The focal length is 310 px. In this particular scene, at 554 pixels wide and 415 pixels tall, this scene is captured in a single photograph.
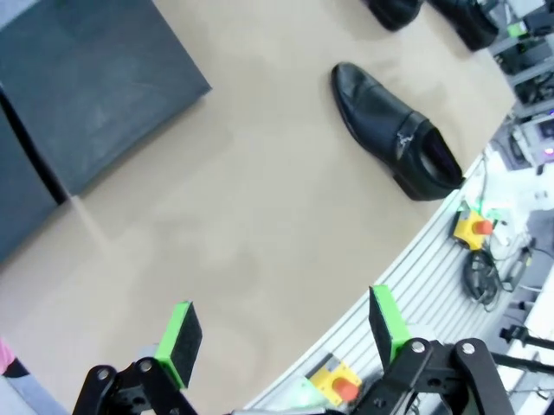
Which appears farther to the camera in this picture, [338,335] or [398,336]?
[338,335]

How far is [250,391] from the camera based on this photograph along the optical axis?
1.351 ft

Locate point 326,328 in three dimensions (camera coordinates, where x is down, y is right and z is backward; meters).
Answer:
(0.177, 0.072, -0.452)

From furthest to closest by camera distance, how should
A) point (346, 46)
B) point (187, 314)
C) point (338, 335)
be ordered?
point (338, 335)
point (346, 46)
point (187, 314)

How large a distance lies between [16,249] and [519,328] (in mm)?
1189

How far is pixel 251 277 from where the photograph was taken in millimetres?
424

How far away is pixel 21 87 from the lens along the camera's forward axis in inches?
10.09

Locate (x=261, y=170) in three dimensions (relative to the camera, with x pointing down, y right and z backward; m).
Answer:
(-0.059, -0.024, -0.437)

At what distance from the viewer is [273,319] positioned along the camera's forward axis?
16.91 inches

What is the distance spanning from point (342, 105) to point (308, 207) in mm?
170

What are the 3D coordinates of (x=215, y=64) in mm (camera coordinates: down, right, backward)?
(-221, -94, -425)

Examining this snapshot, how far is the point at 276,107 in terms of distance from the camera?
0.449 meters

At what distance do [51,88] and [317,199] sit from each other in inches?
15.35

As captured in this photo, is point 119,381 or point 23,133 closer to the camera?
point 119,381

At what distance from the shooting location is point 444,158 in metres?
0.444

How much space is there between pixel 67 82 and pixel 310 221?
0.376 meters

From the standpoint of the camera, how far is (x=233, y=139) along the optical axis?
0.427 meters

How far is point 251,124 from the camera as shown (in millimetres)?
436

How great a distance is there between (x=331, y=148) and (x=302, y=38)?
19.8 centimetres

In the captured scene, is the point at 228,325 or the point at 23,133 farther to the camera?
the point at 228,325

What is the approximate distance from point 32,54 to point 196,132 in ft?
0.830

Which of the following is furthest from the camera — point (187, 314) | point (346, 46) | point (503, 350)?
point (503, 350)

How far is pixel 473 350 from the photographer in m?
0.081
